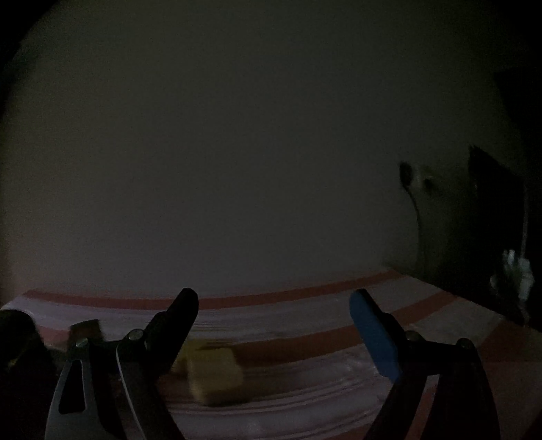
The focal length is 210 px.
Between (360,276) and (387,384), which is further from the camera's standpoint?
(360,276)

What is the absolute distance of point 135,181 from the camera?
1.305ft

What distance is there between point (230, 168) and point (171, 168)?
12.8 centimetres

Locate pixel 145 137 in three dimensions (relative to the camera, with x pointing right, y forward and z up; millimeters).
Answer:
(-276, 390, 185)

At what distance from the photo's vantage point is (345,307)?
0.402 meters

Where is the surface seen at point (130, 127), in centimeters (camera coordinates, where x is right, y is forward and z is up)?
(-31.9, 37.8, 21.6)

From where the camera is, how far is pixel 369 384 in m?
0.192

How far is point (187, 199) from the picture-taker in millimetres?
427

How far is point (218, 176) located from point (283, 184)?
0.467ft

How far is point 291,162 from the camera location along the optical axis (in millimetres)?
464

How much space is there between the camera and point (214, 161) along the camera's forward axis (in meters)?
0.428

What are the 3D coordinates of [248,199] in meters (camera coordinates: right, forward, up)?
(-0.047, 0.454, 0.044)

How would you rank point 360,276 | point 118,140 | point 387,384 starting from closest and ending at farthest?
point 387,384 < point 118,140 < point 360,276

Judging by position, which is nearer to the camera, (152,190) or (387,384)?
(387,384)

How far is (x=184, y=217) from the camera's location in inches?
16.92

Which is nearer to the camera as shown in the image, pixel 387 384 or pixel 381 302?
pixel 387 384

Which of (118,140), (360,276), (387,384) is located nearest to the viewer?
(387,384)

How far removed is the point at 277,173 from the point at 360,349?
0.379 m

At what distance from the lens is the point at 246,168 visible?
444mm

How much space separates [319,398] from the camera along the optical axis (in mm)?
185

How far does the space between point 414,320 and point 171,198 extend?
1.810 ft

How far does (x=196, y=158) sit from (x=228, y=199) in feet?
0.371

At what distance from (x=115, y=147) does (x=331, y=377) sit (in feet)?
1.974
